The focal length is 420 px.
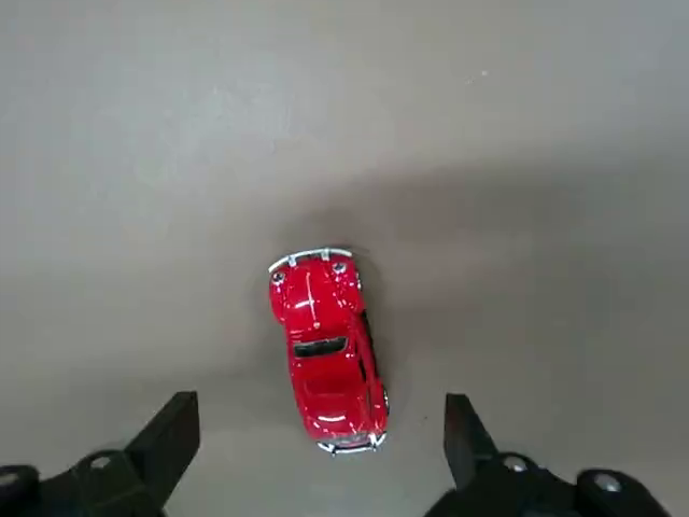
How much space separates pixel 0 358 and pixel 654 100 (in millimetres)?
371

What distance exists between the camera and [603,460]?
0.767ft

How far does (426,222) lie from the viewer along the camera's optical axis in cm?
20.8

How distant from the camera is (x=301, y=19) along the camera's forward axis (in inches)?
7.42

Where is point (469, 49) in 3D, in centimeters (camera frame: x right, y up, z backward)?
(5.6, 9.7, -18.6)

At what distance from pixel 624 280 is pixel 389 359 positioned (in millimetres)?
126

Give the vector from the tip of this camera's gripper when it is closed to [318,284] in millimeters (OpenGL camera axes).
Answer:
(-5, 41, -44)

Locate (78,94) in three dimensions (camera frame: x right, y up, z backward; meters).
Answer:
(-0.132, 0.084, -0.204)

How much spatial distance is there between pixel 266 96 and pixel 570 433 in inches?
9.48

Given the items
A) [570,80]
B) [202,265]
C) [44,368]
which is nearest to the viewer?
[570,80]

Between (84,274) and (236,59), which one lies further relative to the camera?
(84,274)

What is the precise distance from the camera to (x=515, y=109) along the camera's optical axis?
191 millimetres

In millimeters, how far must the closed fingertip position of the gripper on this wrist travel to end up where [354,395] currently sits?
47

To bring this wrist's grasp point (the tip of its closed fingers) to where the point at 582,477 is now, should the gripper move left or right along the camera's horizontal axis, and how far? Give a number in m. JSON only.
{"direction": "right", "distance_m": 0.061}

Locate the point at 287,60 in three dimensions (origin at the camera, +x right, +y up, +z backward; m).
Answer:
(-0.027, 0.095, -0.193)

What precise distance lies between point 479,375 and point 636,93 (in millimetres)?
154

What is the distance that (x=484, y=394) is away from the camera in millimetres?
229

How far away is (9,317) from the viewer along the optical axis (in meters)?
0.238

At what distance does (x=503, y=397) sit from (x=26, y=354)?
27.6 centimetres

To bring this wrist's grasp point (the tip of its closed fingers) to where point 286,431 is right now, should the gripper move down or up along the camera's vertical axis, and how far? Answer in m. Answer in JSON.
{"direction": "down", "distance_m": 0.047}

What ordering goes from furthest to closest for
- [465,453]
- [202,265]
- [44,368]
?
[44,368] → [202,265] → [465,453]

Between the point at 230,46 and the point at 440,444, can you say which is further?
the point at 440,444

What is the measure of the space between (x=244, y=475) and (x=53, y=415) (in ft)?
0.403

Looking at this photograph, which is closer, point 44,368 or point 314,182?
point 314,182

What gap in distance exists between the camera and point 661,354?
216mm

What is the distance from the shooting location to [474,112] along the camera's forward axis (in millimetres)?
193

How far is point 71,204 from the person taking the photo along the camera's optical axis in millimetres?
219
